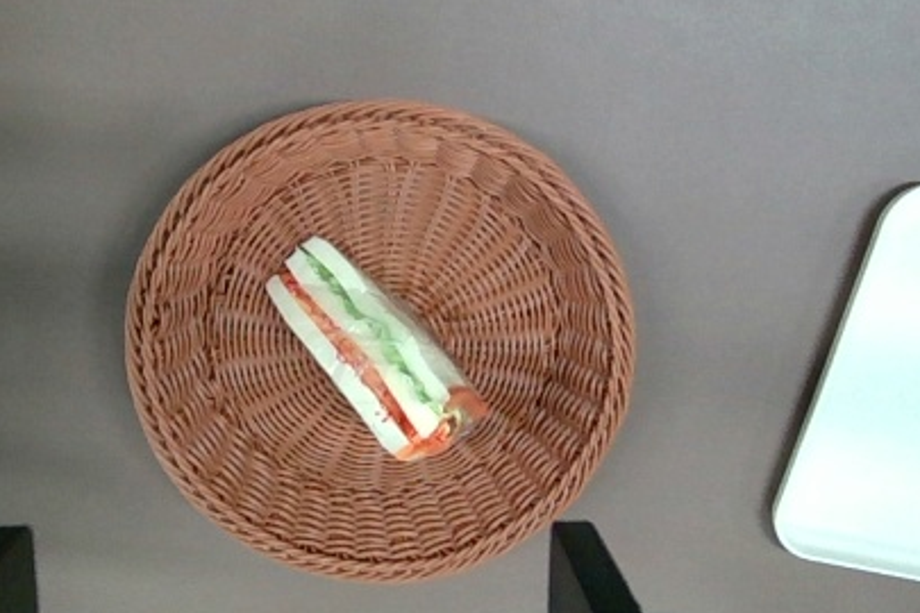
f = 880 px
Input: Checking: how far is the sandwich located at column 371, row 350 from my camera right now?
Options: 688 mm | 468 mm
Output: 468 mm
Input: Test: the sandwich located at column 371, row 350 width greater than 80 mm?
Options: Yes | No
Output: No
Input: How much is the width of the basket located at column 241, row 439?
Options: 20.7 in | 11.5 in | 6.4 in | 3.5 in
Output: 11.5 in
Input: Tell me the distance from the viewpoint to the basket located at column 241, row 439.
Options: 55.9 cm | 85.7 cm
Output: 55.9 cm
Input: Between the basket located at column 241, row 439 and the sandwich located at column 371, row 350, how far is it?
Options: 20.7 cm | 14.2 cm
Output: 14.2 cm
